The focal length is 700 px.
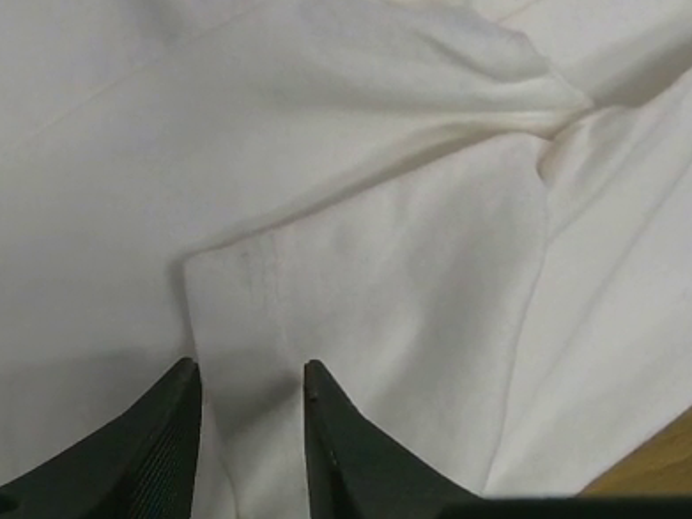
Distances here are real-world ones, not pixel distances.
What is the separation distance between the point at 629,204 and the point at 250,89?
0.337ft

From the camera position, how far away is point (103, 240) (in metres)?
0.146

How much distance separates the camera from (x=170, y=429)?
10.5 cm

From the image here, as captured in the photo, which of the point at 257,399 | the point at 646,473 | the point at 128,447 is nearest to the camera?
the point at 128,447

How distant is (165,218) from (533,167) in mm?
91

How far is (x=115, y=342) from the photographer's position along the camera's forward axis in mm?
148

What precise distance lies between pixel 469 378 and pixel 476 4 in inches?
3.48

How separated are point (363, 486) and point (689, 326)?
0.525 ft

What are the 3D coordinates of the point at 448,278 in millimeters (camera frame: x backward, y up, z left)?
(-172, -5, -25)

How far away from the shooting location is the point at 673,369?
0.690 ft

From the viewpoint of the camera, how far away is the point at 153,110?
147mm

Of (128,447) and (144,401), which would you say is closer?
(128,447)

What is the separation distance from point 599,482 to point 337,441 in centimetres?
16.1

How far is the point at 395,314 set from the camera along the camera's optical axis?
0.171m

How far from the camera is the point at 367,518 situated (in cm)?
6.6

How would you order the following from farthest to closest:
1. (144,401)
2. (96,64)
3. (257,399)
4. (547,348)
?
(547,348) > (257,399) > (96,64) > (144,401)

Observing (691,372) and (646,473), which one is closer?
(691,372)

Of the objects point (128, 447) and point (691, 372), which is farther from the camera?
point (691, 372)

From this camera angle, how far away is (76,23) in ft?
0.456

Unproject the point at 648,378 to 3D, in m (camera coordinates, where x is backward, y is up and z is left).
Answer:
(-0.207, -0.034, -0.087)

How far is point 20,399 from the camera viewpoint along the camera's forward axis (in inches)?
5.59

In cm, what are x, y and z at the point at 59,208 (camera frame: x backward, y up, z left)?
(-14.3, 1.1, 6.1)

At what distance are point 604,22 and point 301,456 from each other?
132mm
